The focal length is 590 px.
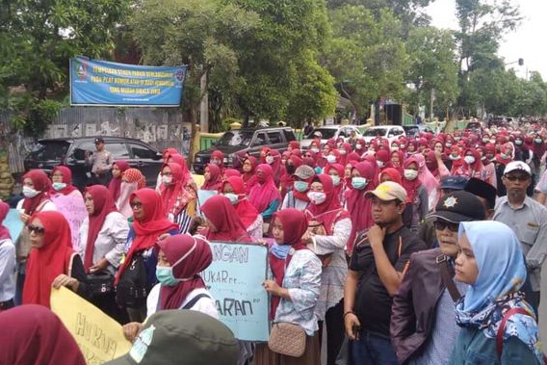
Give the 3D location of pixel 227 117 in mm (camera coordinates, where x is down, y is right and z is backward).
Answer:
(-2881, -2044, -26316)

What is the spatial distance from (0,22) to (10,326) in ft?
38.8

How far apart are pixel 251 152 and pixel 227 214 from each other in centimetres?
1203

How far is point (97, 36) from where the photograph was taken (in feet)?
46.7

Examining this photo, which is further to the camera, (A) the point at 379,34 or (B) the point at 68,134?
(A) the point at 379,34

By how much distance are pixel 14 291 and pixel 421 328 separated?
2977mm

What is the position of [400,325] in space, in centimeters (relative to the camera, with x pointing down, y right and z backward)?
(75, 66, -317)

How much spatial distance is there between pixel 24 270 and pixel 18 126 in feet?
36.6

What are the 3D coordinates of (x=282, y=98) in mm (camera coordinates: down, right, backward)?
(-3115, 336, -21958)

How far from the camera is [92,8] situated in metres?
13.6

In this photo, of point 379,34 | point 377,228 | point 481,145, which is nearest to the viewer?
point 377,228

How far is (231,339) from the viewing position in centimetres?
186

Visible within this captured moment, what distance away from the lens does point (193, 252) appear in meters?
3.21

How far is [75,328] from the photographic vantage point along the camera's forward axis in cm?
361

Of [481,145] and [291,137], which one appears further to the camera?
[291,137]

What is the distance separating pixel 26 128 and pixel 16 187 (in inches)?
98.0

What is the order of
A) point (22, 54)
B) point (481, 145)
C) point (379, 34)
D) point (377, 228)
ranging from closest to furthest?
point (377, 228) → point (22, 54) → point (481, 145) → point (379, 34)

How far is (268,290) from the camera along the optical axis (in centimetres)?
393

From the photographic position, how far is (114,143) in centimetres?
1424

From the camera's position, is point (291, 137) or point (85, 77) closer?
point (85, 77)

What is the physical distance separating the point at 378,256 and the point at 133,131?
745 inches

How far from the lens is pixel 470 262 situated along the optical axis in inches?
99.3

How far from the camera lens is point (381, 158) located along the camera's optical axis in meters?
10.3
